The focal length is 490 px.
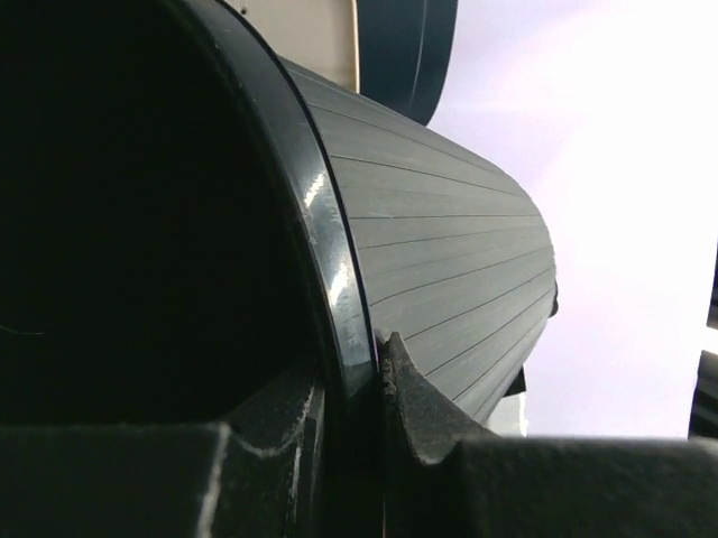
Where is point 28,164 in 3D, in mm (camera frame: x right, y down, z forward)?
(-120, -38, 175)

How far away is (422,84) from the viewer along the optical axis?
14.56 inches

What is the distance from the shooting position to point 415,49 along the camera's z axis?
1.134 ft

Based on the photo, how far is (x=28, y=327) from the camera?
188 millimetres

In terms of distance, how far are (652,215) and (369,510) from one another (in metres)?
0.917

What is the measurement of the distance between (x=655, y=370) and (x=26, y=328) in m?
1.032

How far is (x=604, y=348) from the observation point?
91.6cm

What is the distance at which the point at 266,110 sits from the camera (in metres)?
0.100

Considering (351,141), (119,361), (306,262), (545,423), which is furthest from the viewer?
(545,423)

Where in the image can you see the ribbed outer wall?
(442,258)

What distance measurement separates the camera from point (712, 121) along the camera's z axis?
0.794 metres

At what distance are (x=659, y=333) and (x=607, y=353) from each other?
10.0 centimetres

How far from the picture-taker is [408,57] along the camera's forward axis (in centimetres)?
34.9

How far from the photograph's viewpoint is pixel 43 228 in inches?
7.29

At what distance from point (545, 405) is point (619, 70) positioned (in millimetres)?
616

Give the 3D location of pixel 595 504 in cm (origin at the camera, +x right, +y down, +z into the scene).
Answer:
(1.5, 1.5, 3.1)

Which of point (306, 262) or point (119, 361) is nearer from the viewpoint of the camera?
point (306, 262)

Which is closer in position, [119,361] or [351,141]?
[351,141]
